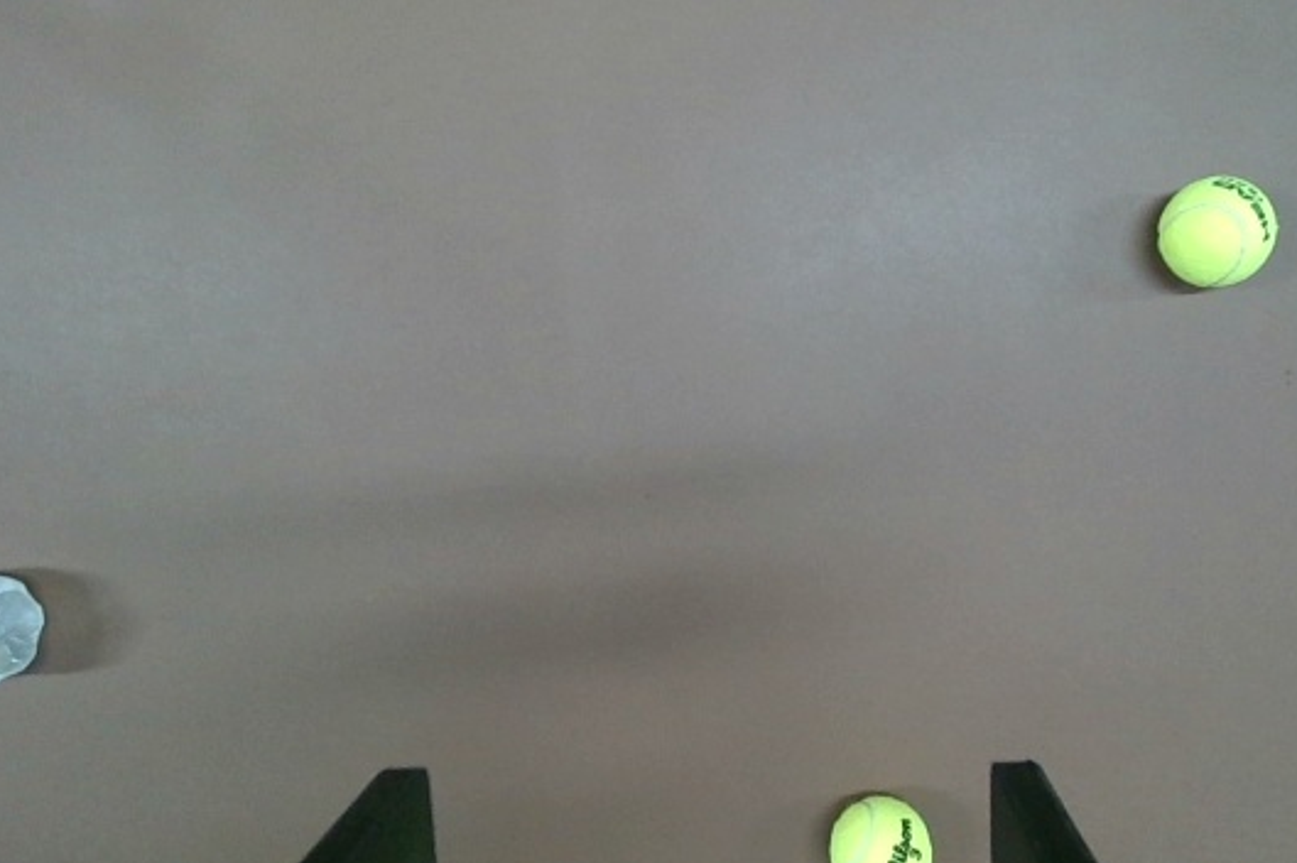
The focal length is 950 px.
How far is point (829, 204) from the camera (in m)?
0.612
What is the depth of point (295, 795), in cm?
67.5
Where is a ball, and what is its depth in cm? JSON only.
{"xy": [1219, 221], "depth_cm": 55.0}
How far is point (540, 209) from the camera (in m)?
0.617
